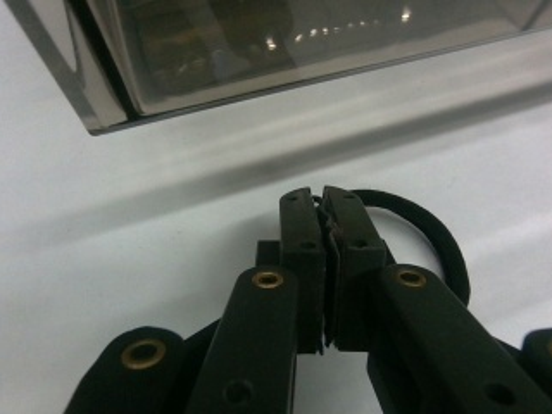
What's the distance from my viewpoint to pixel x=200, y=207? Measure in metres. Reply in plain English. Looking through the camera, pixel x=200, y=207 is about 0.130m away.
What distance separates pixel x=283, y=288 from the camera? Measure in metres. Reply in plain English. From where the picture was taken, pixel x=283, y=288 is about 0.070m away.
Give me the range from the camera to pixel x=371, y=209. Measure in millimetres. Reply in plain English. Relative to the camera, pixel x=371, y=209 sits at a depth of 117mm.
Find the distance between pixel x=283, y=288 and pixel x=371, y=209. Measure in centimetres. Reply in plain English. Pixel x=283, y=288 and pixel x=371, y=209 are 5.7cm apart.
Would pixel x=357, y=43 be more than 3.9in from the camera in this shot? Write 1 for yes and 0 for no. 0
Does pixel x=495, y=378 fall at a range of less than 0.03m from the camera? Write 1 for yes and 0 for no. 0
